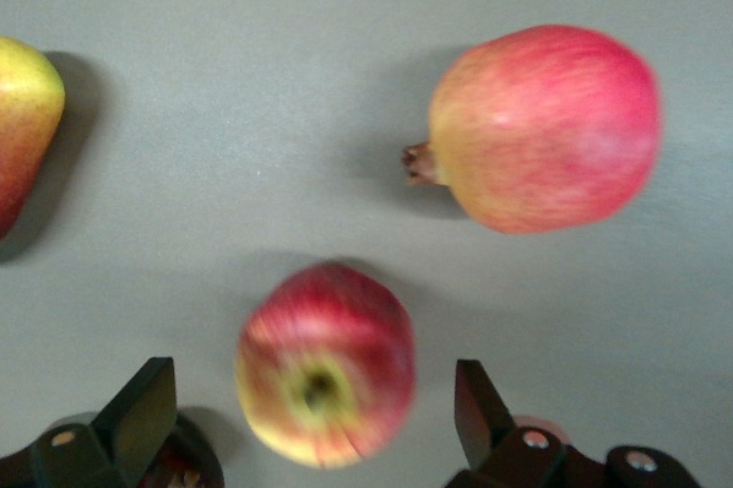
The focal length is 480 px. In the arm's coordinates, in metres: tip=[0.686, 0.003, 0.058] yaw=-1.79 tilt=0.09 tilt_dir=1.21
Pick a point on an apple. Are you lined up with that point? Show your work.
Apple: at (325, 362)
Where the gripper would land: (314, 384)
Offset right in the picture ≈ 0.004 m
Offset up in the picture ≈ 0.008 m
Picture right, in the arm's axes = (cos(yaw), sin(yaw)) = (cos(-1.79), sin(-1.79)) = (-0.217, -0.976)
Picture up, in the arm's axes = (-sin(yaw), cos(yaw)) = (0.976, -0.217)
Move = offset right × picture right + offset up × picture up = 0.004 × (-0.217, -0.976) + 0.008 × (0.976, -0.217) = (0.007, -0.006) m
Target = tip + move = (0.686, 0.003) + (0.007, -0.006) = (0.693, -0.003) m
Distance to move = √(0.007² + (-0.006)²) = 0.009 m
Lined up (within 0.02 m)? 0.009 < 0.02, so yes
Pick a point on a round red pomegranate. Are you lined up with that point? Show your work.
Round red pomegranate: at (546, 129)
Where the gripper would land: (314, 384)
Offset right in the picture ≈ 0.073 m
Offset up in the picture ≈ 0.084 m
Picture right, in the arm's axes = (cos(yaw), sin(yaw)) = (cos(-1.79), sin(-1.79)) = (-0.217, -0.976)
Picture up, in the arm's axes = (-sin(yaw), cos(yaw)) = (0.976, -0.217)
Move = offset right × picture right + offset up × picture up = 0.073 × (-0.217, -0.976) + 0.084 × (0.976, -0.217) = (0.066, -0.089) m
Target = tip + move = (0.686, 0.003) + (0.066, -0.089) = (0.752, -0.086) m
Distance to move = √(0.066² + (-0.089)²) = 0.111 m
Lined up (within 0.02 m)? 0.111 ≥ 0.02, so no
